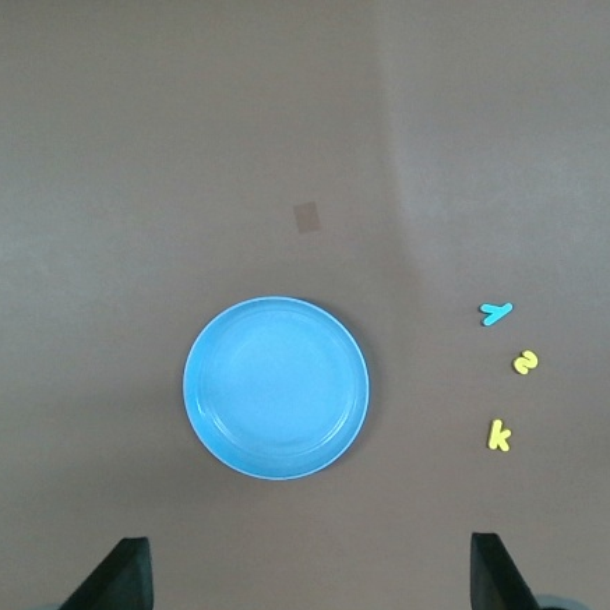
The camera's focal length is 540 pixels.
1. Under 20 centimetres from my fingertips to the blue plate near 277,373? True or false?
false
